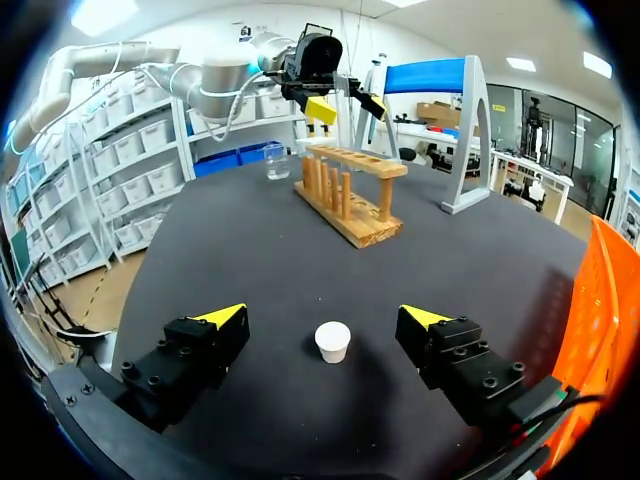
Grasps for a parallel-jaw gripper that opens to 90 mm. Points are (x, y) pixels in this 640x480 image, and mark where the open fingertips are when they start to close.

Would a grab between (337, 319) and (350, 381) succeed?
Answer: Yes

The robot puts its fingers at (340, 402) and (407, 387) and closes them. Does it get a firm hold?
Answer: No

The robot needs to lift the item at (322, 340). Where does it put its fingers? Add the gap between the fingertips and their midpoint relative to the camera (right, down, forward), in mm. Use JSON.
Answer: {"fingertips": [[303, 352], [364, 345]], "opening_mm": 42, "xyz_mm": [6, 79, 127]}

